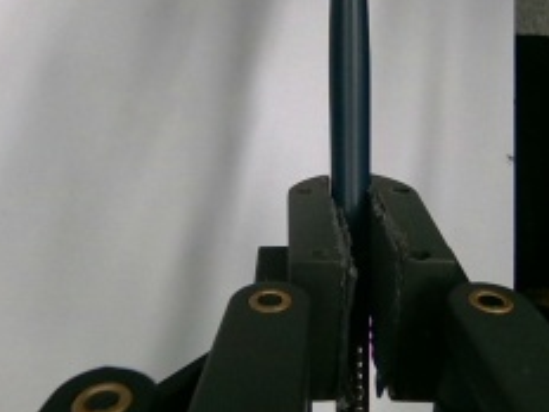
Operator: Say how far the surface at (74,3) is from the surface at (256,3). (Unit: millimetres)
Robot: 75
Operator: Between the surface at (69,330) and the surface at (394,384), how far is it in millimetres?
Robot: 127
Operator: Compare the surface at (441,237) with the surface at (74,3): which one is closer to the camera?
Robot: surface at (441,237)
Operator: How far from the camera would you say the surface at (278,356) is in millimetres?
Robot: 62
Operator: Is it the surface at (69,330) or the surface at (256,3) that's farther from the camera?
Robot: surface at (256,3)
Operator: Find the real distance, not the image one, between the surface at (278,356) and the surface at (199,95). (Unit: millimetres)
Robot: 156
